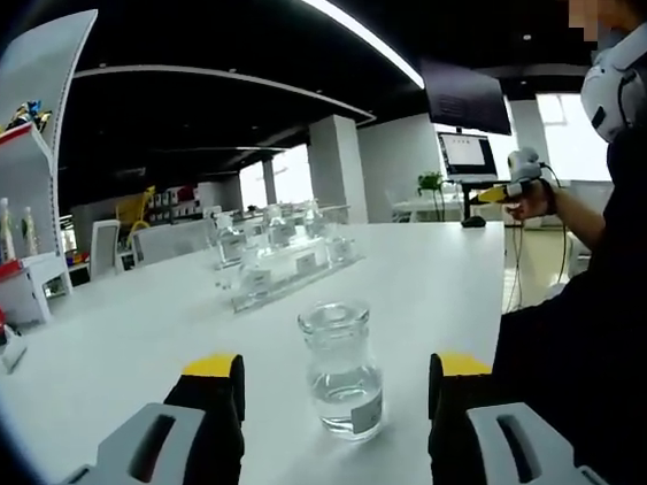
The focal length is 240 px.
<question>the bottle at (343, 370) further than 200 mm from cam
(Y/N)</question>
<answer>N.</answer>
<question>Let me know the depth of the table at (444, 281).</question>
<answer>363 mm.</answer>
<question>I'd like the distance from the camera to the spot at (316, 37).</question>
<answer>2166 mm.</answer>
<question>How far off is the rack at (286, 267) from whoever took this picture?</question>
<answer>434 mm.</answer>
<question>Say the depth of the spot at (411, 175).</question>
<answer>4907 mm.</answer>
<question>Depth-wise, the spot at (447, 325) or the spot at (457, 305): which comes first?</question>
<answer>The spot at (447, 325).</answer>
